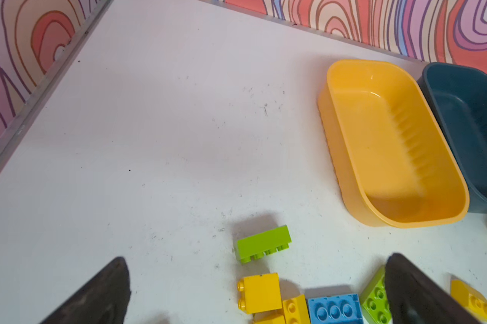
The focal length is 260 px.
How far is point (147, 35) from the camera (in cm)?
44.8
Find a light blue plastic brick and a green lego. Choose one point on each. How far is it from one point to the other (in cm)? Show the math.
Light blue plastic brick: at (336, 313), depth ≈ 29.9 cm
Green lego: at (270, 241), depth ≈ 29.9 cm
Gap in the image plane ≈ 11.1 cm
Depth gap = 29.9 - 29.9 = 0.0 cm
Total distance = √(gap in the image plane² + depth gap²) = √(11.1² + 0.0²) = 11.1 cm
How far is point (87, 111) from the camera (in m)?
0.363
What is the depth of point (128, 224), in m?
0.306
